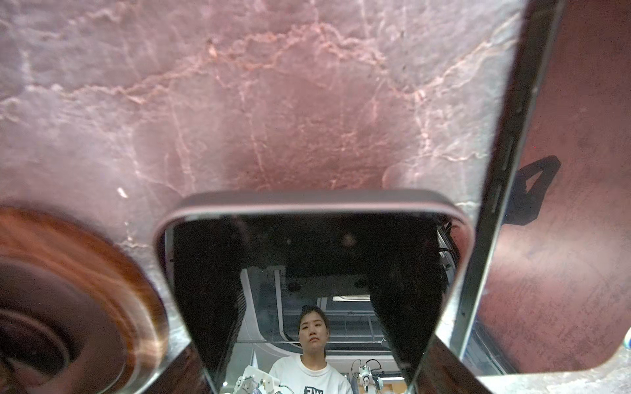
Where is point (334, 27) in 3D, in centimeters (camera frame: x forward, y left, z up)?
(6.2, -0.6, 4.4)

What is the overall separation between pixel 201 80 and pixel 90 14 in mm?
31

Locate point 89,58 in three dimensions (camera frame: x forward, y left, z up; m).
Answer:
(0.063, 0.063, 0.036)

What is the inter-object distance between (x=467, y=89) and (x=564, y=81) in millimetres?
24

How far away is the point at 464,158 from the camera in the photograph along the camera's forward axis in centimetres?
7.5

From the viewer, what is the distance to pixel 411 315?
6.1 cm

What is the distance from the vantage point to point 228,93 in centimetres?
6.6

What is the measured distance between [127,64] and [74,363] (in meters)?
0.11

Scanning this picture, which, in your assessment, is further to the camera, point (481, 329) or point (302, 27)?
point (481, 329)

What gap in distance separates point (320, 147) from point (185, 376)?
76 mm

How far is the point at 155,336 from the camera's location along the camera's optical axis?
91mm

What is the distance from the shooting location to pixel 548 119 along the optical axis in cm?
6.5

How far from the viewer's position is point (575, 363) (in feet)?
0.34

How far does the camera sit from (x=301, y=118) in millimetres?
69

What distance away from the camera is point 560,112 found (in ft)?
0.21

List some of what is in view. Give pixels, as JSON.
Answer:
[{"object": "dark phone", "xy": [314, 273]}]

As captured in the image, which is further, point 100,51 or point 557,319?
point 557,319
